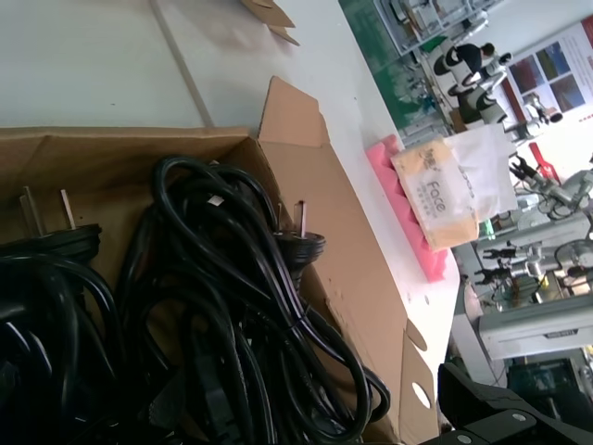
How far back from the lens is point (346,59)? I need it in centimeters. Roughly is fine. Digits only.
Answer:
59
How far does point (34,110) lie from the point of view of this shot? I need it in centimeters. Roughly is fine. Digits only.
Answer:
18
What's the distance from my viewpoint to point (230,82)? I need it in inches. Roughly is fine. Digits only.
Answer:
12
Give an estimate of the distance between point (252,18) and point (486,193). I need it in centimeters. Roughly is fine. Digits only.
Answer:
39
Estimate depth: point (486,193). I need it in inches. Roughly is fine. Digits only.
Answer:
21
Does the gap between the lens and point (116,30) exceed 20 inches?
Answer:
No
